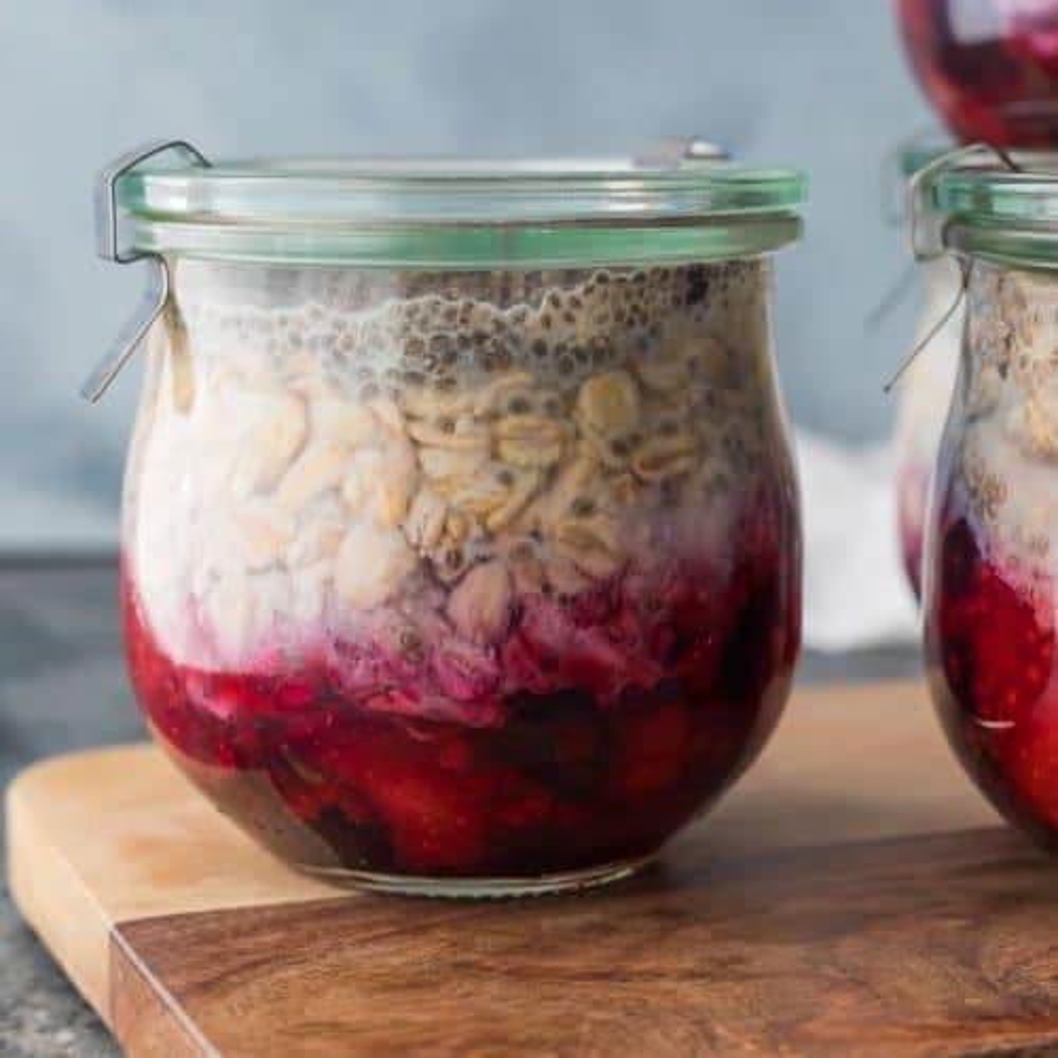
Query: Quick one: the glass jar lid at (x=458, y=214) or point (x=170, y=794), which is farther out from the camera?
Result: Farther: point (x=170, y=794)
Query: From the camera, how far is the metal wire bail clasp at (x=125, y=257) (centimetres)?
Result: Estimated at 43.1cm.
Query: Quick check: how far is the metal wire bail clasp at (x=125, y=257) from the glass jar at (x=460, y=511) (centimetres)?
Result: 5.0cm or so.
Query: Depth estimate for the glass jar at (x=460, y=511), please. [centimetres]
Result: Approximately 41.2cm.
Query: Tell me the distance from the camera to point (x=233, y=525). [centimetres]
Result: Approximately 42.0cm.
Query: depth from camera for point (x=345, y=286)
[centimetres]
Result: That's 41.5cm.
Query: Where along the depth axis is point (x=621, y=906), counting from the camera (centimetres)?
Result: The camera is 43.5cm from point (x=621, y=906).
